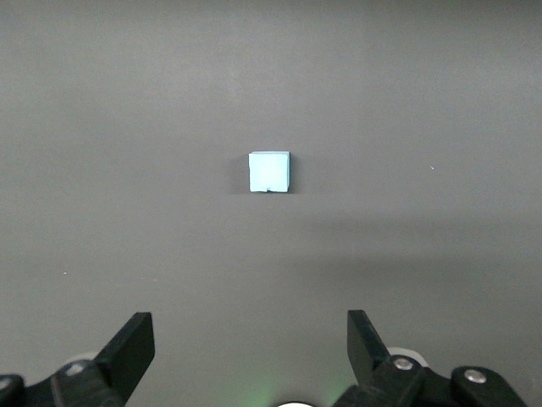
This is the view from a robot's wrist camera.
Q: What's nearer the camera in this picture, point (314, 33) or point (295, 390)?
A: point (314, 33)
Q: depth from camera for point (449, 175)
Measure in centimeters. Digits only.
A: 56
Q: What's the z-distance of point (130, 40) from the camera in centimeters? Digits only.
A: 56
